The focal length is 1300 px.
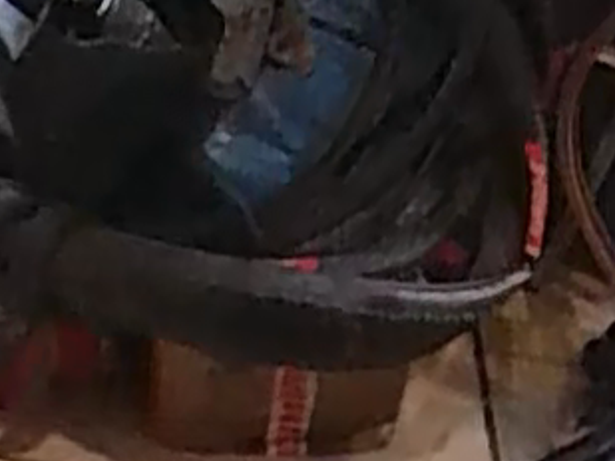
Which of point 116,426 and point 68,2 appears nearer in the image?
point 68,2

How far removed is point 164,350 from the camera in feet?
4.335

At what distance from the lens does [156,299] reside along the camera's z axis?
1.271 meters

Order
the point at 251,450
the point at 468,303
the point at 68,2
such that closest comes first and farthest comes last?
the point at 68,2 < the point at 468,303 < the point at 251,450

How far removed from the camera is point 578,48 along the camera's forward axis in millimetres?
1560

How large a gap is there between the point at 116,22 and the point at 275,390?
1.391 feet

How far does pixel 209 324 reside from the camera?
128.8cm

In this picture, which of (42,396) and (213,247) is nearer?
(213,247)

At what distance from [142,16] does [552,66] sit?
61.1cm

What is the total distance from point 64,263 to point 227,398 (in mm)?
232

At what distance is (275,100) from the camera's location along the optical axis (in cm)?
135.9

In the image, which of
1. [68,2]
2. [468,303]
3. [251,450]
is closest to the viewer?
[68,2]

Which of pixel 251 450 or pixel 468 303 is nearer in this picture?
pixel 468 303

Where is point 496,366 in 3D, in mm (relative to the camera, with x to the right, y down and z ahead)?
(240, 174, 1685)

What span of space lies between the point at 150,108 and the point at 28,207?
16.3 centimetres

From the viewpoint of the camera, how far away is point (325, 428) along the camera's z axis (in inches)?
57.90

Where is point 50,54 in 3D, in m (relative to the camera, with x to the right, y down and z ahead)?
(-0.245, -0.168, 1.219)

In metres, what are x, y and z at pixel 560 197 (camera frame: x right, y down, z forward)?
(0.332, -0.044, 1.737)

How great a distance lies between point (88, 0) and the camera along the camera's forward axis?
3.933ft

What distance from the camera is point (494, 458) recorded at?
150.8 centimetres

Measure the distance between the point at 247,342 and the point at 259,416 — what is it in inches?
4.91

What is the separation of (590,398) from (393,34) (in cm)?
51.1

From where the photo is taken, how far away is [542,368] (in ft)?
5.440
